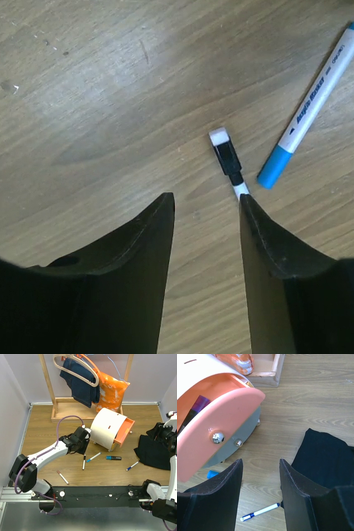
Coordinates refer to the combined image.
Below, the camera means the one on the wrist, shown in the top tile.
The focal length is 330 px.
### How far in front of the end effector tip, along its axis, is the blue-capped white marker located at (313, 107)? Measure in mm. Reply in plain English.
The remaining forward travel before the fingers are even with the blue-capped white marker located at (313, 107) is 82 mm.

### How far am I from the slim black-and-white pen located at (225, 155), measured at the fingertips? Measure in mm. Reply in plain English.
The straight-line distance between the gripper tips and the slim black-and-white pen located at (225, 155) is 74 mm.

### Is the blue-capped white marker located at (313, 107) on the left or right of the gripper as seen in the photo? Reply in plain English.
Relative to the end effector, the blue-capped white marker located at (313, 107) falls on the right.

